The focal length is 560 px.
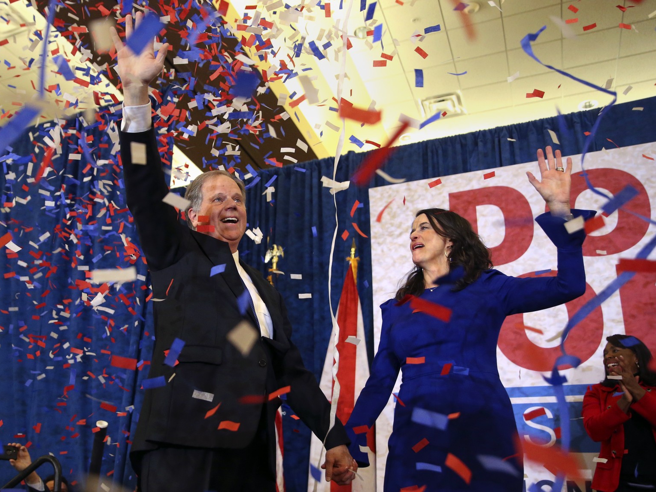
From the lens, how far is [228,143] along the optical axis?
14.4 ft

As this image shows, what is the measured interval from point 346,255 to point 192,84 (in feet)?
5.33

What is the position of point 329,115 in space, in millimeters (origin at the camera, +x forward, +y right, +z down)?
(4973, 13, -1157)

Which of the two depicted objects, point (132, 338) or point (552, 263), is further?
point (132, 338)

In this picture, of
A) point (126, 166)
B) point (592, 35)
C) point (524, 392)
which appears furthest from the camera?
point (592, 35)

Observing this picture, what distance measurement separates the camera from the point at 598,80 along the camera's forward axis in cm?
446

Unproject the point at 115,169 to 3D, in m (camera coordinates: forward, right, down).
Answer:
(4.48, -1.69, -0.61)

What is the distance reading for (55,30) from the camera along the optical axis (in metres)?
3.70

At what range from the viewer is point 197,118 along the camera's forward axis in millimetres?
4309

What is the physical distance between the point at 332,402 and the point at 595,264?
6.16 feet

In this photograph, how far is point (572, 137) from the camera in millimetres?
3930

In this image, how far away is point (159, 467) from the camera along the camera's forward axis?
1.18 meters

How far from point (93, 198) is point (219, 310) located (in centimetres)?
358

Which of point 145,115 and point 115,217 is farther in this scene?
point 115,217

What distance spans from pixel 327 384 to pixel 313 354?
0.30 m

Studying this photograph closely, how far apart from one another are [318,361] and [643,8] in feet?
10.7

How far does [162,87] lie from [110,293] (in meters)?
1.62

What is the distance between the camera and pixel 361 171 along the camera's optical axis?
4.46m

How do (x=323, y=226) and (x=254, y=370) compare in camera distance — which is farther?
(x=323, y=226)

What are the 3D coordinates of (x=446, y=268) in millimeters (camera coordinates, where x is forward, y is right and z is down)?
(1946, 411, 80)

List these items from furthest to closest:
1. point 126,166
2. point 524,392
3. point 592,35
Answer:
point 592,35 > point 524,392 > point 126,166

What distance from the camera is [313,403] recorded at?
1.54 metres

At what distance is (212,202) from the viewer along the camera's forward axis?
1645 mm
